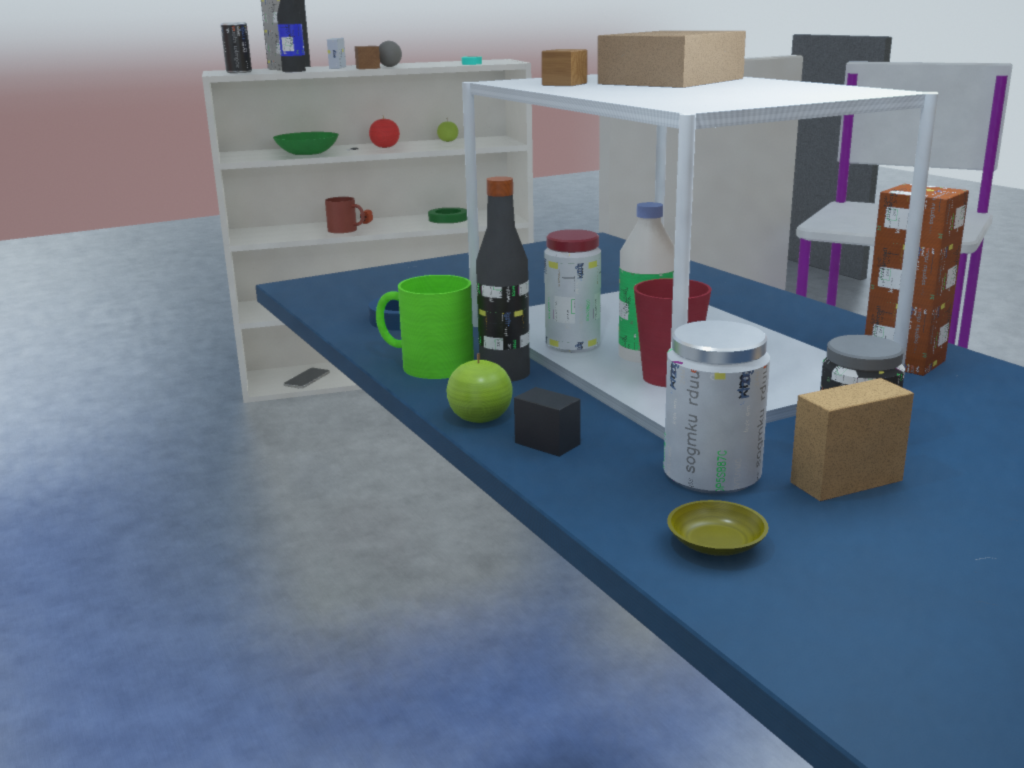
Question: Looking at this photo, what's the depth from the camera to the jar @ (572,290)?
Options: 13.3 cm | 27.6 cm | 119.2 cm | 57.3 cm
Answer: 119.2 cm

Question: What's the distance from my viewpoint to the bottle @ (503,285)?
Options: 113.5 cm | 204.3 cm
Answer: 113.5 cm

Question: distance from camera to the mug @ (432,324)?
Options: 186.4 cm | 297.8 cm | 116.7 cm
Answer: 116.7 cm

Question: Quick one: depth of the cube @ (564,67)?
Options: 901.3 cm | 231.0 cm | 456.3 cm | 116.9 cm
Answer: 116.9 cm

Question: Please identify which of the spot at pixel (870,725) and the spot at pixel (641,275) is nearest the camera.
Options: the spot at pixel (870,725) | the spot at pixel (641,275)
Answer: the spot at pixel (870,725)

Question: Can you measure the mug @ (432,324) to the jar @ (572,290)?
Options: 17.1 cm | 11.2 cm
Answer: 17.1 cm

